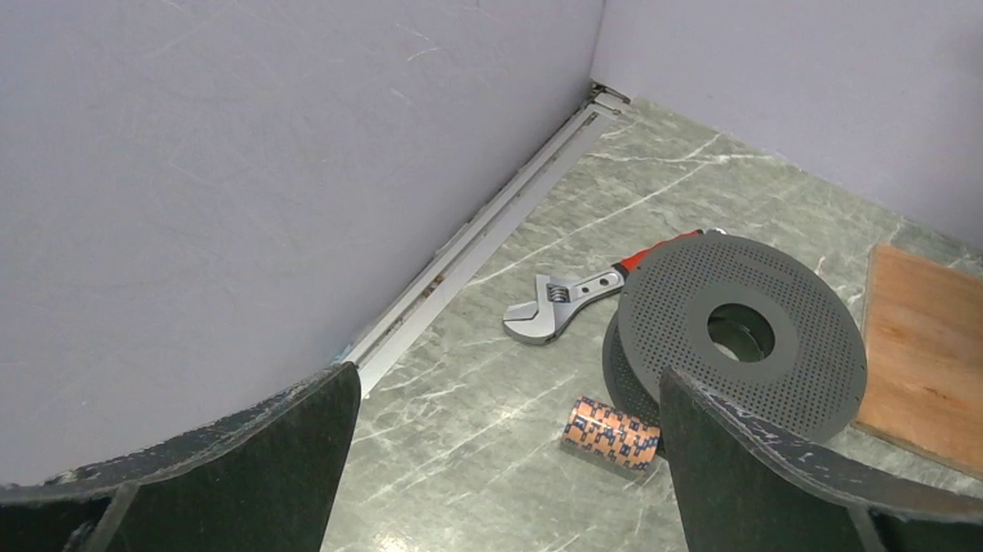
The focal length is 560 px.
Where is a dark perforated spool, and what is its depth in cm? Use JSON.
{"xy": [711, 271], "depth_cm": 47.0}
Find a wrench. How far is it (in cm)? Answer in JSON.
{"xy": [537, 319], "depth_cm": 49.1}
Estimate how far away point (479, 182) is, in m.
0.581
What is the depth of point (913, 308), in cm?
53.6
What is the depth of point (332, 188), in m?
0.391
